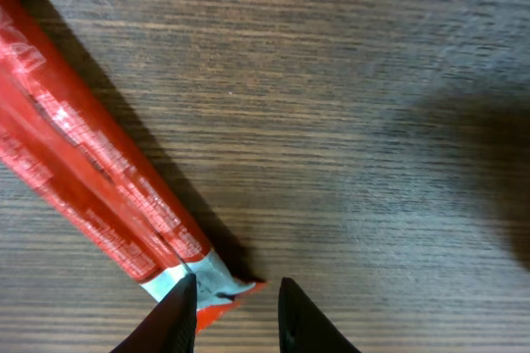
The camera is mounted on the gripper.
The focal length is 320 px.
Aiming the tool tip at the red snack packet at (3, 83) without moving forward requires 5.2 cm left and 6.1 cm up.
